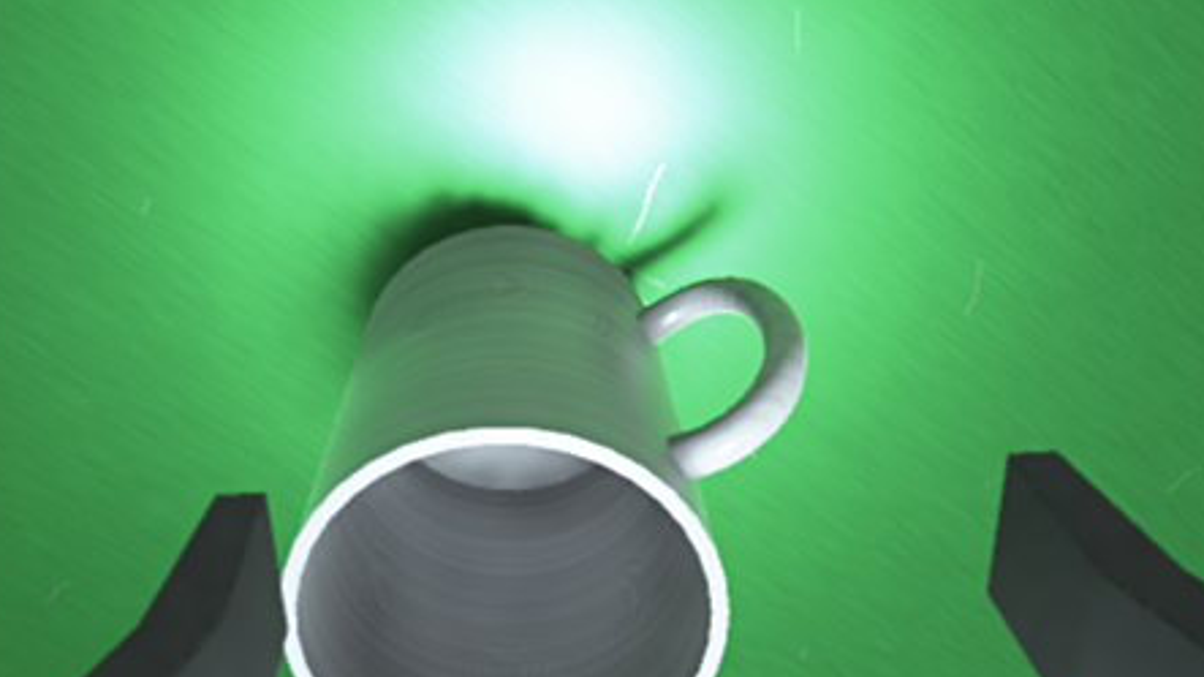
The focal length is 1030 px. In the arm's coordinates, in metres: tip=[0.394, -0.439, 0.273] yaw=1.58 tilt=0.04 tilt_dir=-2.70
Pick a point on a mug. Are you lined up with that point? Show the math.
Mug: pixel (523, 550)
Going straight down, the gripper lands at: (565, 107)
Gap right in the picture: about -0.018 m
Gap up in the picture: about -0.122 m
Picture right, in the arm's axes = (cos(yaw), sin(yaw)) = (cos(1.58), sin(1.58)) = (-0.009, 1.000)
Picture up, in the arm's axes = (-sin(yaw), cos(yaw)) = (-1.000, -0.009)
Move = gap right * picture right + gap up * picture up = -0.018 * (-0.009, 1.000) + (-0.122) * (-1.000, -0.009) = (0.122, -0.017) m
Goal = tip + move = (0.394, -0.439) + (0.122, -0.017) = (0.516, -0.456) m
Length of the move = sqrt(0.122^2 + (-0.017)^2) = 0.123 m
Lined up (within 0.02 m)? 0.123 >= 0.02, so no
